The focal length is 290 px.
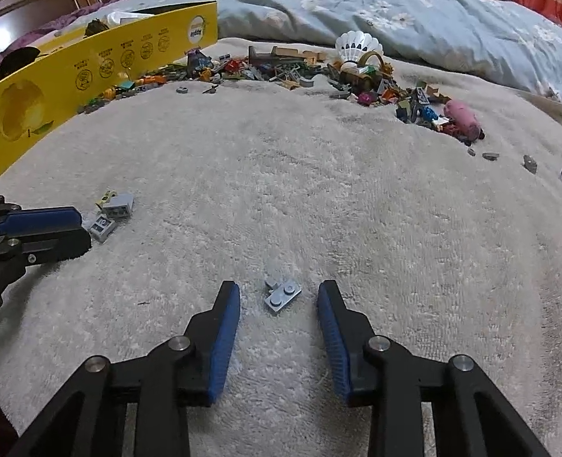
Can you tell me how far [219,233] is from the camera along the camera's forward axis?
0.143 m

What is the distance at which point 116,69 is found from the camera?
0.970 ft

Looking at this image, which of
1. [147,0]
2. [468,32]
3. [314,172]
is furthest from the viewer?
[147,0]

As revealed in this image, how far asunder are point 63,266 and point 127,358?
7.2 cm

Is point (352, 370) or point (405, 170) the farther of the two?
point (405, 170)

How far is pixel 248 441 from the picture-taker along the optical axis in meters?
0.081

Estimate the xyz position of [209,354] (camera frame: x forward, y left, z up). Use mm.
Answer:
(76, 21, -37)

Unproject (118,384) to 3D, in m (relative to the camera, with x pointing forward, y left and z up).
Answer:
(0.062, 0.045, -0.044)

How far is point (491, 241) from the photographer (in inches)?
5.31

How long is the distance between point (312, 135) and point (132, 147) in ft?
0.466

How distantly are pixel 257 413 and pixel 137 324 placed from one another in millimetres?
62

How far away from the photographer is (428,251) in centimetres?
13.4

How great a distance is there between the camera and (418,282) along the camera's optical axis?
4.80 inches

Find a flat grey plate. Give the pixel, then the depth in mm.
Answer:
(282, 296), 118 mm

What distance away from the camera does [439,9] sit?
0.395 metres

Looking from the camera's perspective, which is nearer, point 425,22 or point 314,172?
point 314,172

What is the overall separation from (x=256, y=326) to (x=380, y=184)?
4.40 inches

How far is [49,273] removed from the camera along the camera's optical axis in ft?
0.400
